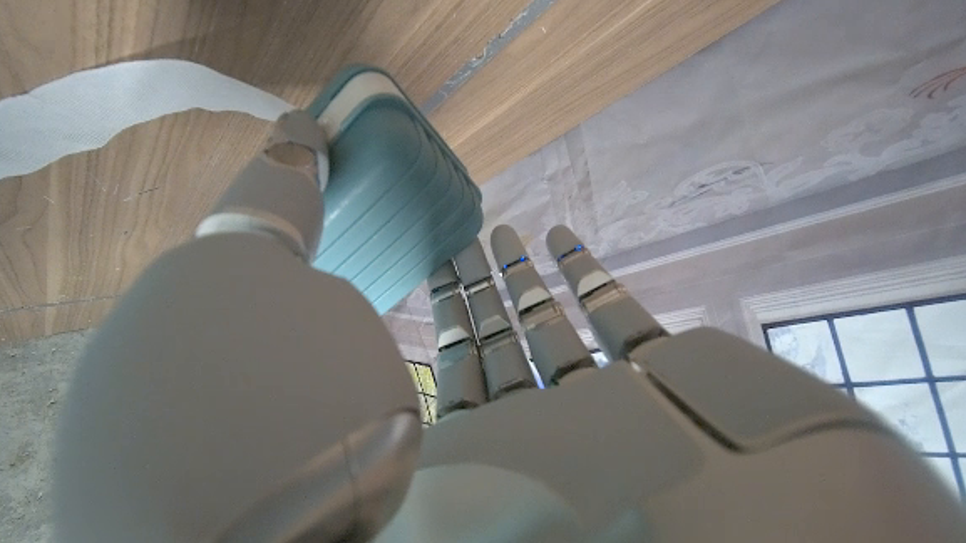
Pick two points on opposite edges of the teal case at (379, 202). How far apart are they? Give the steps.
Physical size ~ 5.7 cm
Opposite edges: (330, 143), (433, 268)
Size in pixels = sqrt((433 - 330)**2 + (268 - 143)**2) = 162 px
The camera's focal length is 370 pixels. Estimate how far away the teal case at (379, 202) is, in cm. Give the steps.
Depth = focal length * physical size / size in pixels = 370 * 5.7 / 162 = 13.0 cm
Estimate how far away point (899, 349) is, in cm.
36.0
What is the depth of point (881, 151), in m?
0.356
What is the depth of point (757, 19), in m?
0.402
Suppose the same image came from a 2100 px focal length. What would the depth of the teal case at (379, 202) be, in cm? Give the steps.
Depth = focal length * physical size / size in pixels = 2100 * 5.7 / 162 = 73.9 cm
